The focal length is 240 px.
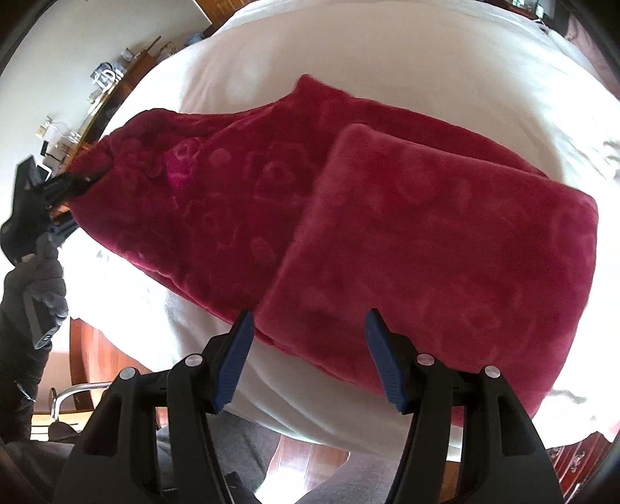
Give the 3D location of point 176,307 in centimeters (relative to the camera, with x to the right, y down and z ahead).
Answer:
(-16.7, 6.5, 27.1)

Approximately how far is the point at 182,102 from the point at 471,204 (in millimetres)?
463

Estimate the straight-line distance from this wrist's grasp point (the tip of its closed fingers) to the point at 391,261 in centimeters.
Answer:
7.1

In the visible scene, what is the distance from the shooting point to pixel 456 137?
6.38 inches

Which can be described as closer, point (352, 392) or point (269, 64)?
point (352, 392)

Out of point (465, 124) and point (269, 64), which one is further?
point (269, 64)

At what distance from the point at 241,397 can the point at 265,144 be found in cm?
27.5

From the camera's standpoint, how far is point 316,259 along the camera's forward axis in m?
0.18

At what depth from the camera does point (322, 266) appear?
176 mm

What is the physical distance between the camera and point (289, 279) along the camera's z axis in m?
0.18

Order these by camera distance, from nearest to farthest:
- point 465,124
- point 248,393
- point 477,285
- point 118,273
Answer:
point 477,285 → point 465,124 → point 248,393 → point 118,273

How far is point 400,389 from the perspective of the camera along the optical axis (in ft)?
0.22

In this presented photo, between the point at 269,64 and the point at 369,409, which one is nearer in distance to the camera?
the point at 369,409

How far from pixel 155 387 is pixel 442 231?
17.9 centimetres

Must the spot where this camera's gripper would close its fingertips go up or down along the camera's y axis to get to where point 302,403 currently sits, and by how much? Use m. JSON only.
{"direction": "down", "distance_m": 0.109}

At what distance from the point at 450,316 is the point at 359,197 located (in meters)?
0.11

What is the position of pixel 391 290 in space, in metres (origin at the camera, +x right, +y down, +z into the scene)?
(0.057, 0.023, 0.157)

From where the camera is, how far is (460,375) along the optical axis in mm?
69

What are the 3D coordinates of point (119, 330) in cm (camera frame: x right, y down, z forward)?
(-33.0, 13.0, 31.1)

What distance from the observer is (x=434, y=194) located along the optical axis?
0.15 metres

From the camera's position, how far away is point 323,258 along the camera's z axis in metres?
0.18

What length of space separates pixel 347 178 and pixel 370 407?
199mm

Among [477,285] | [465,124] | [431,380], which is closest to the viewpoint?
[431,380]

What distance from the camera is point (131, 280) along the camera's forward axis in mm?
315

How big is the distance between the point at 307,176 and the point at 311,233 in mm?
59

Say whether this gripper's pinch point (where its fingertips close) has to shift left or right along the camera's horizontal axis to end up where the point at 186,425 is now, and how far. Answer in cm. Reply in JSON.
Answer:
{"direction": "left", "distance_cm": 3.4}

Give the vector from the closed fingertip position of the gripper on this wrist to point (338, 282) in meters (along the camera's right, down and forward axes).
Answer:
(0.021, -0.017, 0.042)
